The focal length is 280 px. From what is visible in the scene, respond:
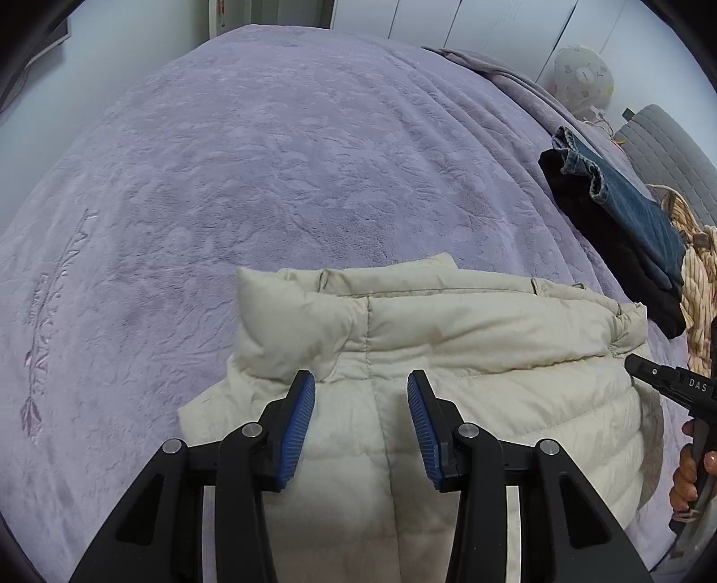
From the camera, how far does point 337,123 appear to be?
0.945 ft

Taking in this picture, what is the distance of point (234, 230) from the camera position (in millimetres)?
185

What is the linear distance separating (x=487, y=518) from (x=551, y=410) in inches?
4.22

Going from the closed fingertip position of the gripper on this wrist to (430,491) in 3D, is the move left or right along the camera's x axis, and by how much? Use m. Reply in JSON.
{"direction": "right", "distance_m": 0.030}

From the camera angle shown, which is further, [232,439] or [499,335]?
[499,335]

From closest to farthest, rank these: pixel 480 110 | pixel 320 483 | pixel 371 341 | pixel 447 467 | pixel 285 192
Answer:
pixel 447 467 < pixel 320 483 < pixel 371 341 < pixel 285 192 < pixel 480 110

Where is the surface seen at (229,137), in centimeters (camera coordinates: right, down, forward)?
(-14.6, -18.7, 24.0)

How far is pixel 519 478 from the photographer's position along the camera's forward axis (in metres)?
0.06

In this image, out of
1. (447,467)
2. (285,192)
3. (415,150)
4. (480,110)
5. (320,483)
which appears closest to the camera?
(447,467)

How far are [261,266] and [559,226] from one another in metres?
0.34

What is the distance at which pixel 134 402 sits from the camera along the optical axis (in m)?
0.12

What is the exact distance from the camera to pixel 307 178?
0.23 meters

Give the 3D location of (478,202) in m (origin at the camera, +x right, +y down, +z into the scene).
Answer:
(0.119, -0.104, 0.246)

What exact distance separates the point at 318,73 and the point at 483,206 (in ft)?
1.31

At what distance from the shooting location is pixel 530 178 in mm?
303

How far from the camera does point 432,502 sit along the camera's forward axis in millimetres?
93

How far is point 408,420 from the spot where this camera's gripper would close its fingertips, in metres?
0.03

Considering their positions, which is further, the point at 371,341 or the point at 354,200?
the point at 354,200

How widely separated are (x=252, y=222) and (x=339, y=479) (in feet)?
0.59

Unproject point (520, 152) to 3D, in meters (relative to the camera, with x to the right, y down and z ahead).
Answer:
(0.262, -0.251, 0.346)

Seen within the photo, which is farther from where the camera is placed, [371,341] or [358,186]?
[358,186]

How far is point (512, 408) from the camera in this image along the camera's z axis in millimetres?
117

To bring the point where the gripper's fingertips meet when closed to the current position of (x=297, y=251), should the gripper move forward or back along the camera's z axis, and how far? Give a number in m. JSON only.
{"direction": "forward", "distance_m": 0.057}

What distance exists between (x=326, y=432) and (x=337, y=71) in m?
0.57

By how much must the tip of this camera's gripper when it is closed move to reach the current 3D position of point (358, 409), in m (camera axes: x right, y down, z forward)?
(-0.001, 0.012, -0.014)

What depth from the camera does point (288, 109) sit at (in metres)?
0.29

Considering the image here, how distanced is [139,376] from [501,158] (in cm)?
46.1
